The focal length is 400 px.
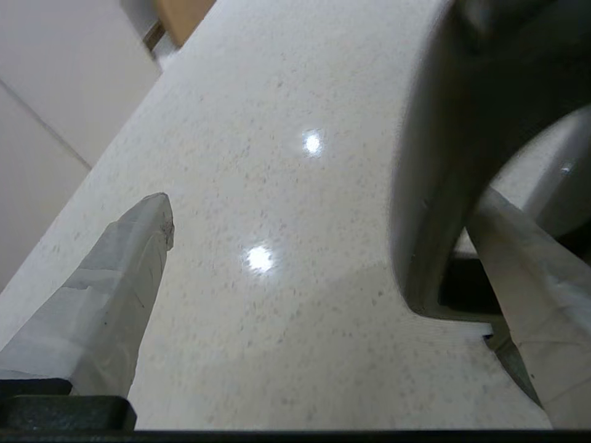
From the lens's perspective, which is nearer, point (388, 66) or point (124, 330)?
point (124, 330)

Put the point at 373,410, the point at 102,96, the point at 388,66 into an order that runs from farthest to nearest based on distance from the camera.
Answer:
the point at 102,96
the point at 388,66
the point at 373,410

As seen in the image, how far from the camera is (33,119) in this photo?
1173mm

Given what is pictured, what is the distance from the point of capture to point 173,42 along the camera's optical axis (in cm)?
171.1

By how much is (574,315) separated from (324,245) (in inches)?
8.32

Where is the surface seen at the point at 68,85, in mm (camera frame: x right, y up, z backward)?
(-720, 431, -1247)

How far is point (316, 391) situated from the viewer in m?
0.243

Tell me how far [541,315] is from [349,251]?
0.631 ft

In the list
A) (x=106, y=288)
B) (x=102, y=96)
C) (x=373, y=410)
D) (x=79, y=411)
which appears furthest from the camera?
(x=102, y=96)

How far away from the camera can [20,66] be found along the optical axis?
3.641ft

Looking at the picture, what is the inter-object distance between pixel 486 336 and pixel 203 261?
201 millimetres

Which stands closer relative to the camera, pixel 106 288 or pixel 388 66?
pixel 106 288

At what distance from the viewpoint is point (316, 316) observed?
267 mm

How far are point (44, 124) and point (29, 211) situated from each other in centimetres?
27.5

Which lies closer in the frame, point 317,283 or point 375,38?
point 317,283

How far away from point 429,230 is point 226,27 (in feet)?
1.487

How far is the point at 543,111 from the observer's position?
6.3 cm

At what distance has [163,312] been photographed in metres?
0.295

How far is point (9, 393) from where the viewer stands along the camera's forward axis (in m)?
0.071

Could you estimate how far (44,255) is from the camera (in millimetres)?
345

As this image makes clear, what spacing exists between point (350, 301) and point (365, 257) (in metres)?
0.033

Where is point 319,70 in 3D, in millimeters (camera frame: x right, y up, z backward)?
(24, 148, -393)

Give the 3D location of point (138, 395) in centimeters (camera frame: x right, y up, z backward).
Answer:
(-10.7, -11.9, -26.7)
